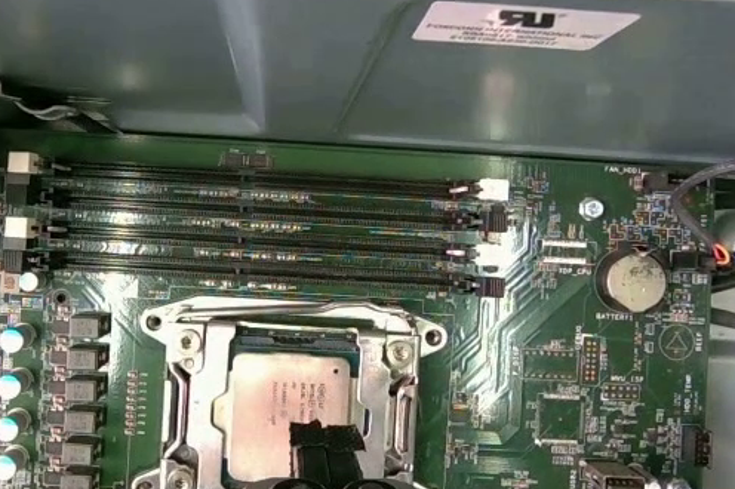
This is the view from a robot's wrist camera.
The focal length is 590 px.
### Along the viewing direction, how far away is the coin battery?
Looks like 7.7 inches.

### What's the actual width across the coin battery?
It's about 0.9 inches across.

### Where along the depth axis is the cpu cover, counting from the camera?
That's 7.5 inches.

